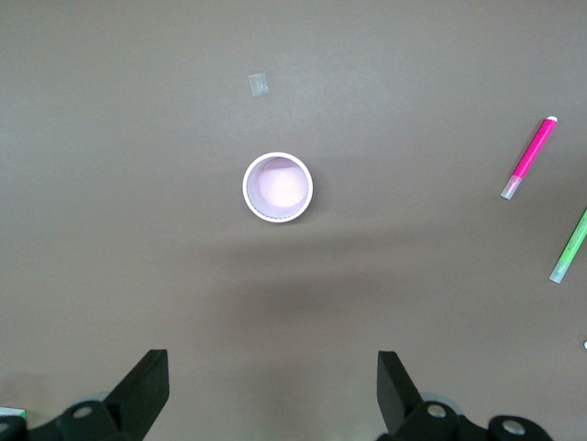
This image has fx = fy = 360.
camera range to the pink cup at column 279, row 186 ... 54.9 cm
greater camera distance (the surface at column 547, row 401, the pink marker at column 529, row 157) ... the surface at column 547, row 401
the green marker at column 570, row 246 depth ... 54.6 cm
